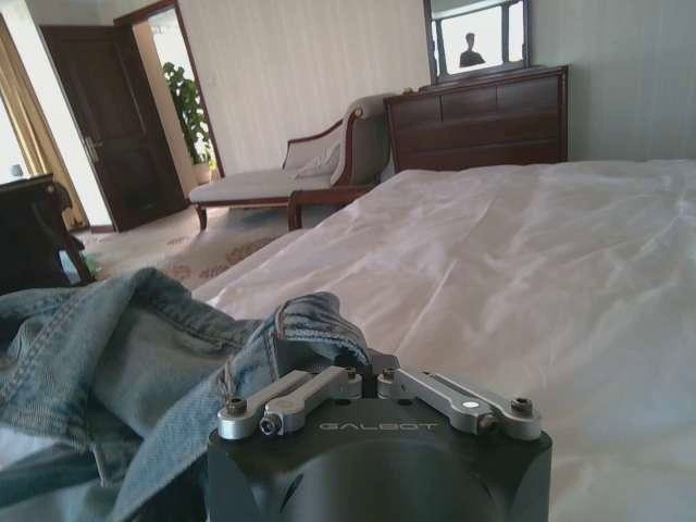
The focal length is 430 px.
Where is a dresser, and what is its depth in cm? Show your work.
Position in the image: (479, 115)
Edge pixels: (388, 128), (567, 113)
Span in the image = sqrt((567 - 388)**2 + (128 - 113)**2) = 180 px
True span ~ 116.7 cm
Depth = focal length * true span / span in the image = 430 * 116.7 / 180 = 278.8 cm
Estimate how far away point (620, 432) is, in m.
0.385
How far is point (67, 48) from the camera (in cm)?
416.2
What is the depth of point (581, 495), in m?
0.337
